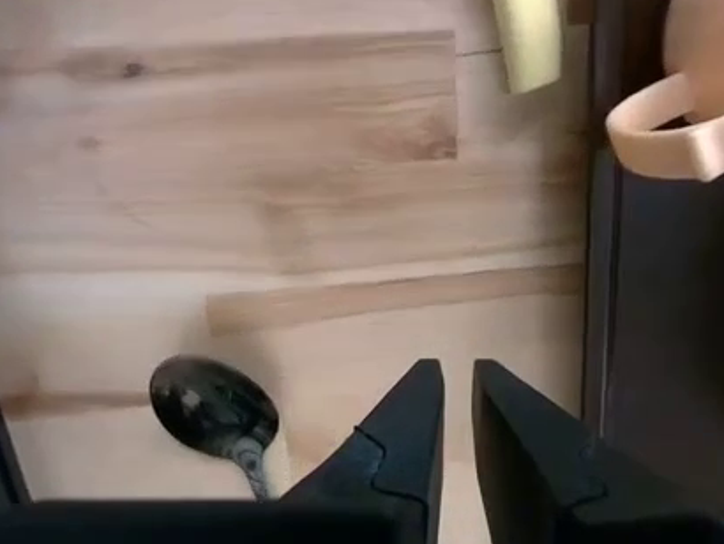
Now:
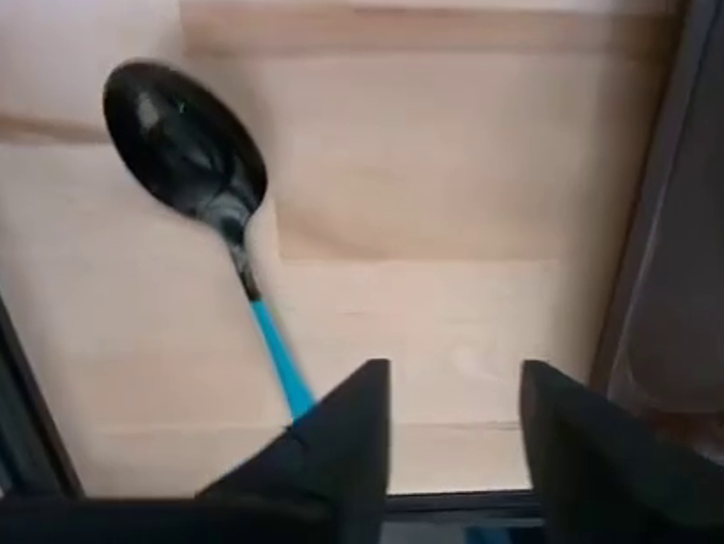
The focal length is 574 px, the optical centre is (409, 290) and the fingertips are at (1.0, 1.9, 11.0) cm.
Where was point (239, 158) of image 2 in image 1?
[261, 414]
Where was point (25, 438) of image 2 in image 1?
out of view
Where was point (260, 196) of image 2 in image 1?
[274, 434]
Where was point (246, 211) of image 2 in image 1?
[261, 446]
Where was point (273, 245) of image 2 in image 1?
[283, 466]
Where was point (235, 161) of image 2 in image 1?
[259, 417]
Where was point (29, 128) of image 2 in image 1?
[81, 400]
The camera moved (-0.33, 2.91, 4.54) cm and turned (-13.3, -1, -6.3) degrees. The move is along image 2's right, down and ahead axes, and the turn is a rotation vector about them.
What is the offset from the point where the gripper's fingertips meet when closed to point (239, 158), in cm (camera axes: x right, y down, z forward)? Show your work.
Match in image 1: (261, 414)
Lens distortion: small
With the camera's turn undone = (261, 414) rotated by (13.3, 1, 6.3) degrees = (269, 263)
Shift in y = 263 − 158 = 105 px
Pixels from centre = 263 − 290 = -27 px
Depth = (focal length × move down − pixels from centre × move ahead) ÷ shift = (574 × 2.91 − (-27) × 4.54) ÷ 105 = (1670.34 − (-122.58)) ÷ 105 = 1792.92 ÷ 105 = 17.1 cm
Right of the camera = (x − centre x) × depth ÷ focal length = (239 − 409) × 17.1 ÷ 574 = -5.1 cm
Down from the camera = (y − centre y) × depth ÷ focal length = (158 − 290) × 17.1 ÷ 574 = -3.9 cm
Offset = (right, down, depth) − fingertips = (-5.1, -3.9, 17.1) − (1.0, 1.9, 11.0) = (-6.1, -5.8, 6.1) cm
Would closing now pinch that exact spot? no
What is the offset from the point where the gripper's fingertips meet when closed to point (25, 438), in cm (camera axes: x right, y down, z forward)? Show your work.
Match in image 1: out of view, so can't triangulate
Depth ≈ 24.6 cm
Right of the camera ≈ -16.7 cm
Down from the camera ≈ 6.5 cm
Offset = (right, down, depth) − fingertips = (-16.7, 6.5, 24.6) − (1.0, 1.9, 11.0) = (-17.7, 4.6, 13.6) cm
Would closing now pinch that exact spot? no
